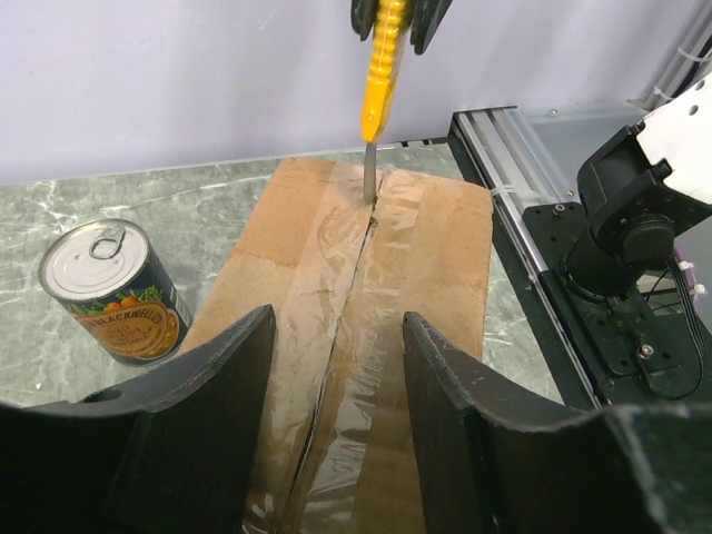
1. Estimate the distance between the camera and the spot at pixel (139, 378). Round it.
About 0.09 m.
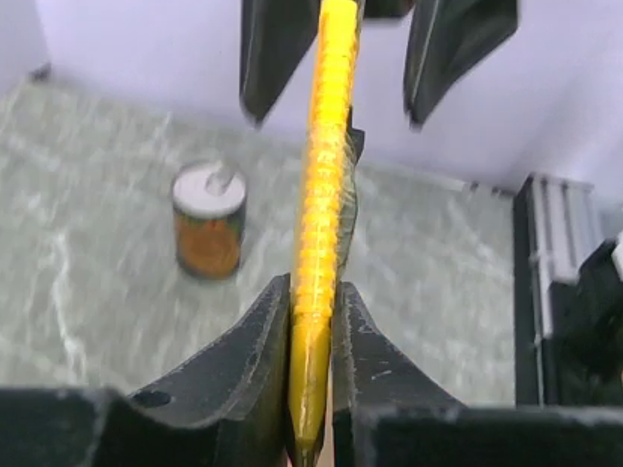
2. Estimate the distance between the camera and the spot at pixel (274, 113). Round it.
About 0.84 m.
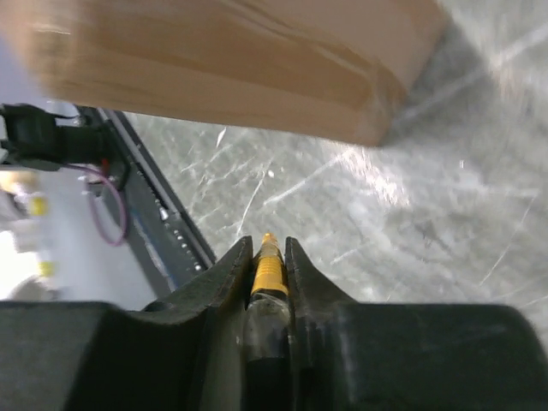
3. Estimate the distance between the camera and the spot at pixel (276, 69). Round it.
About 0.15 m.
